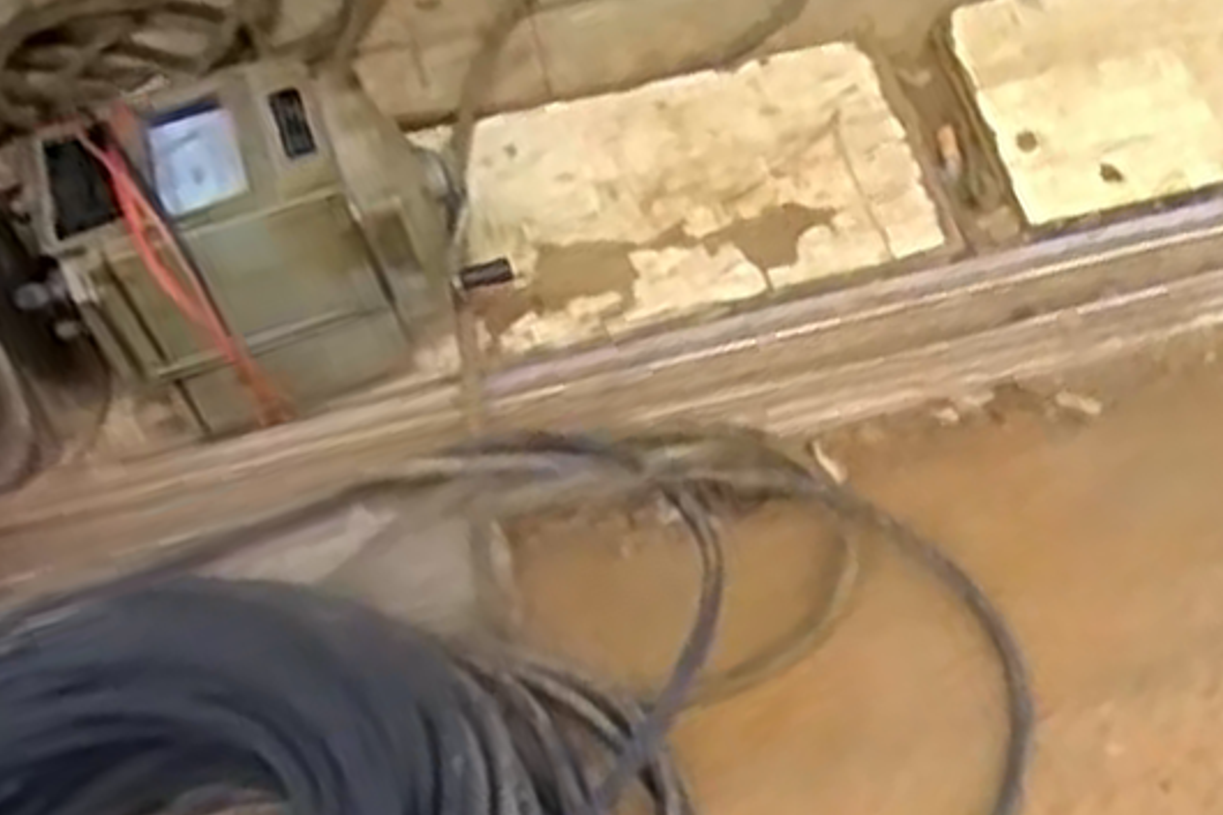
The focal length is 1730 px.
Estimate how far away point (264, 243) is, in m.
0.781
